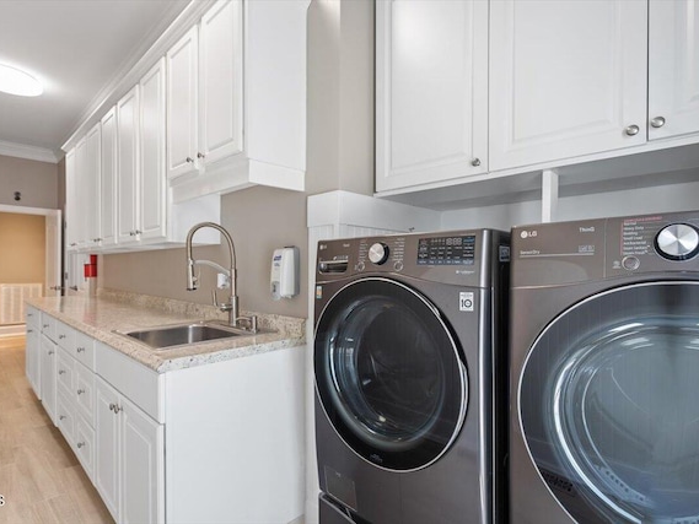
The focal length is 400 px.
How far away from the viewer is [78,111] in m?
4.05

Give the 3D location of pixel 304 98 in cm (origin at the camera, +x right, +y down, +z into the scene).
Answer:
(-20, -73, 180)

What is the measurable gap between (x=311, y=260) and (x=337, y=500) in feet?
2.92

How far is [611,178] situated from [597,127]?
11.7 inches

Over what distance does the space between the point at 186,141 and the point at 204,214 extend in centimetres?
51

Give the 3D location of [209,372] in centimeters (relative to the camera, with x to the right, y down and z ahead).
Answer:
(-51, 40, 146)

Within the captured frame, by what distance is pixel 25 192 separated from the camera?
550 cm

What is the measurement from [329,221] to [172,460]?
3.32 feet

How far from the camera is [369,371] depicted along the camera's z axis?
125 cm

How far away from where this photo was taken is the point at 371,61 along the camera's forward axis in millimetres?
1753

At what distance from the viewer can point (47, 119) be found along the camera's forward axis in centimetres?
432

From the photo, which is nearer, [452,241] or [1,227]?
[452,241]

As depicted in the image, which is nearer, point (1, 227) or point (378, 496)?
point (378, 496)

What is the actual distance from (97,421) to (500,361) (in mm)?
1845

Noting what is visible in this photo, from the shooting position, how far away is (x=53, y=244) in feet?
19.1

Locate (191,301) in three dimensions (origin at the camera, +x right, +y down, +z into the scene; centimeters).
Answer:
(-106, 26, 271)

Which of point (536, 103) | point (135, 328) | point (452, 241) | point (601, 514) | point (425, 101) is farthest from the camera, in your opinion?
point (135, 328)

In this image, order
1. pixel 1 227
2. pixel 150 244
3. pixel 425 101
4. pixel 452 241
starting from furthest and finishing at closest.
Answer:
1. pixel 1 227
2. pixel 150 244
3. pixel 425 101
4. pixel 452 241

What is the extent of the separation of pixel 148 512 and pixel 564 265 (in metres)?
1.55

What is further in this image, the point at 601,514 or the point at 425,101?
the point at 425,101

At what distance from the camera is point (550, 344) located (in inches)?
33.3

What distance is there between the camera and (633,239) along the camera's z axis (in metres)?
0.76

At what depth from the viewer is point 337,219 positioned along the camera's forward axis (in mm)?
1593
